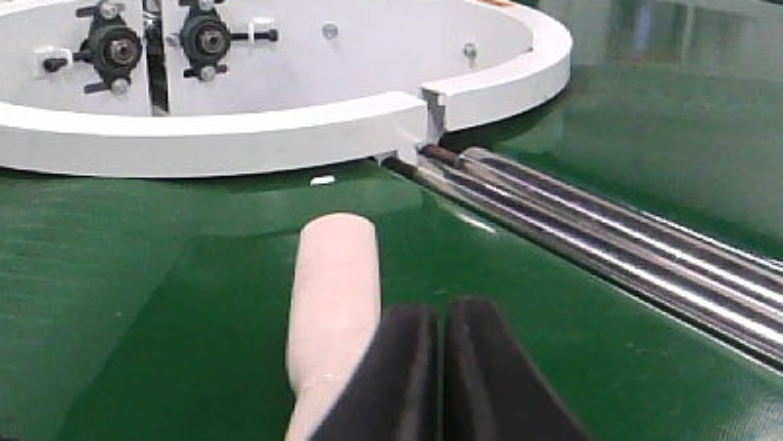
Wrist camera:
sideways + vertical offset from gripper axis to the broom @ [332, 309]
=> 39 millimeters to the left, 139 millimeters down
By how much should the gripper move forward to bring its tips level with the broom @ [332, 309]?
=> ~239 millimeters
